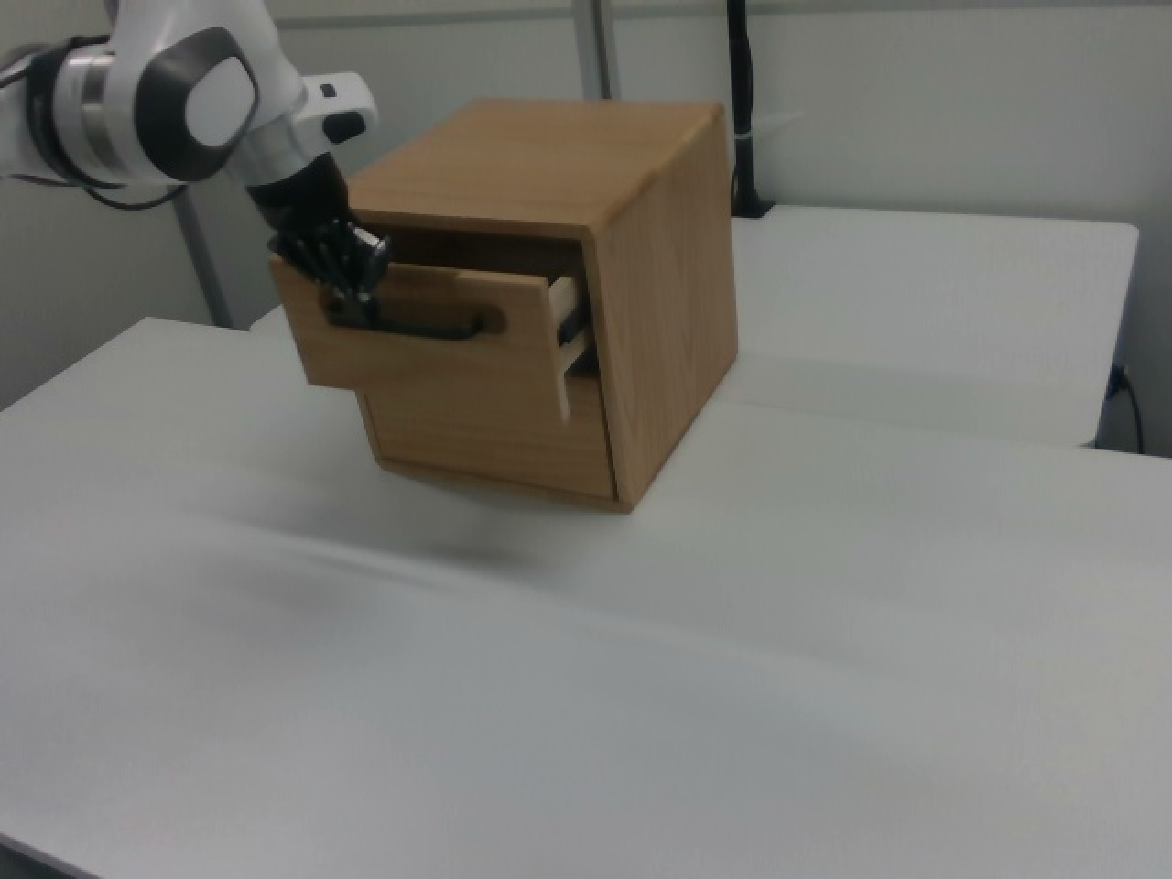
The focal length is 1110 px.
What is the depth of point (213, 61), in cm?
75.3
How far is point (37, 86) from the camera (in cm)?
75.8
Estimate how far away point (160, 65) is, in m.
0.733
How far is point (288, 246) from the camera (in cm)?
98.7
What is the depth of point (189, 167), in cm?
76.0
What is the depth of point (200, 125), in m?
0.751
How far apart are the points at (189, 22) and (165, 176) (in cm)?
10.5
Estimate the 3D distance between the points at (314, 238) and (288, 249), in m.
0.045
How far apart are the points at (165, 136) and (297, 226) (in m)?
0.179
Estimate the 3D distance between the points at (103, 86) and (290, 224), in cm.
19.9
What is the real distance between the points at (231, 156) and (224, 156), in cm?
7.8
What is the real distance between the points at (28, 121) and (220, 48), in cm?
14.1
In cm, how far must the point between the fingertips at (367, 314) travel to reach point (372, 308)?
1.7
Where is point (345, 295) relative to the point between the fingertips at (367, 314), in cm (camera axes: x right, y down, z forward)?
-1.4, -1.3, -2.9
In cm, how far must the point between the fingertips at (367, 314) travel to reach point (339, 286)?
4.6
